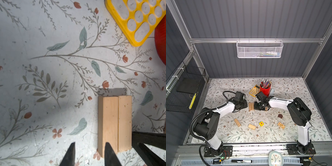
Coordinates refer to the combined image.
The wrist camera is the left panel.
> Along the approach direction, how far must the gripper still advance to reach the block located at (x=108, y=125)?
42 mm
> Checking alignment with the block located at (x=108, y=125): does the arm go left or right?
Right
